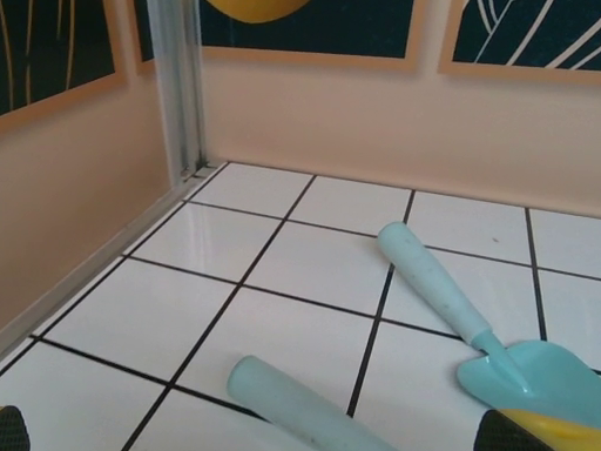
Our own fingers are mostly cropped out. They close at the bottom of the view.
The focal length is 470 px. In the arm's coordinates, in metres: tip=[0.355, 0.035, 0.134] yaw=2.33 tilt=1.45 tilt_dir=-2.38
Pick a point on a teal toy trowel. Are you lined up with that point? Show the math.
Teal toy trowel: pixel (537, 376)
Going straight down, the gripper lands: below the image
Offset right in the image ~ 0.161 m
Offset up in the image ~ 0.120 m
Image right, in the arm's axes = (cos(yaw), sin(yaw)) = (cos(2.33), sin(2.33)) = (-0.688, 0.725)
Image up, in the arm's axes = (-sin(yaw), cos(yaw)) = (-0.725, -0.688)
Move = offset right * image right + offset up * image up = 0.161 * (-0.688, 0.725) + 0.120 * (-0.725, -0.688) = (-0.198, 0.034) m
New position = tip + move = (0.355, 0.035) + (-0.198, 0.034) = (0.157, 0.069) m
Length of the move = sqrt((-0.198)**2 + 0.034**2) = 0.201 m
Lined up (within 0.02 m)? 0.201 >= 0.02, so no
